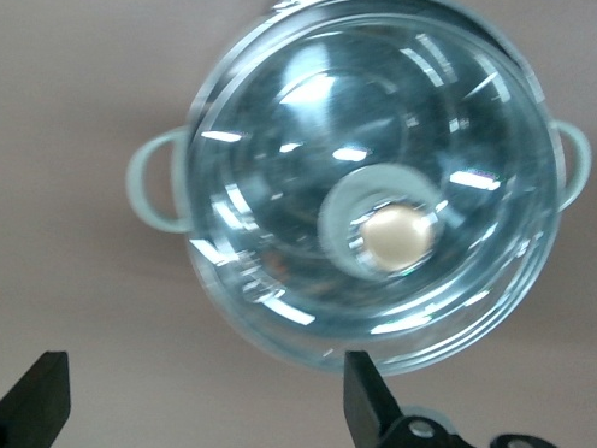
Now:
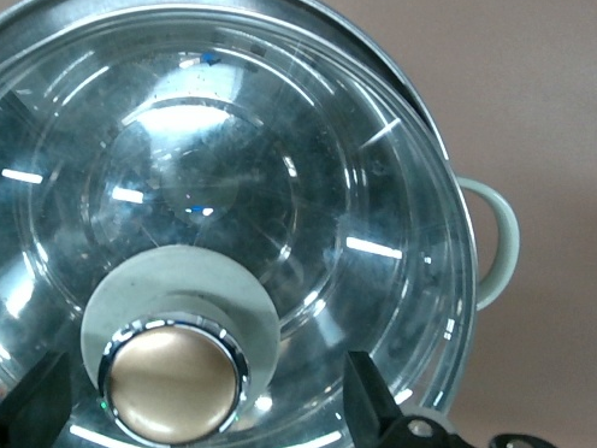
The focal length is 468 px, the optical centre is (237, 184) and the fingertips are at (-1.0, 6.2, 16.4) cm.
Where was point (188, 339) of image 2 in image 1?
[404, 209]
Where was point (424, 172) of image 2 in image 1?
[519, 112]
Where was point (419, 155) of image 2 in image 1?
[516, 101]
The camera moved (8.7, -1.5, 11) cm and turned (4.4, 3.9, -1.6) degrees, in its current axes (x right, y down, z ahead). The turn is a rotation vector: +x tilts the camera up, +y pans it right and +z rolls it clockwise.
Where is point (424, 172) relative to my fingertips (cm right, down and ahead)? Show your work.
Match in image 1: (519, 112)
Lens distortion: too large to triangulate
Estimated depth ≈ 18.7 cm
Right of the camera = (x − centre x) × depth / focal length = (424 − 237) × 18.7 / 468 = 7.5 cm
Down from the camera = (y − centre y) × depth / focal length = (172 − 184) × 18.7 / 468 = -0.5 cm
Offset = (right, down, depth) − fingertips = (7.5, -0.5, 18.7) − (-1.0, 6.2, 16.4) = (8.5, -6.7, 2.3) cm
Would closing now pinch that exact spot? no
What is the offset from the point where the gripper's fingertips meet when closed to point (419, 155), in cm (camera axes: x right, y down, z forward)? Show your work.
Match in image 1: (516, 101)
Lens distortion: too large to triangulate
Estimated depth ≈ 18.5 cm
Right of the camera = (x − centre x) × depth / focal length = (419 − 237) × 18.5 / 468 = 7.2 cm
Down from the camera = (y − centre y) × depth / focal length = (155 − 184) × 18.5 / 468 = -1.1 cm
Offset = (right, down, depth) − fingertips = (7.2, -1.1, 18.5) − (-1.0, 6.2, 16.4) = (8.2, -7.3, 2.1) cm
Would closing now pinch that exact spot? no
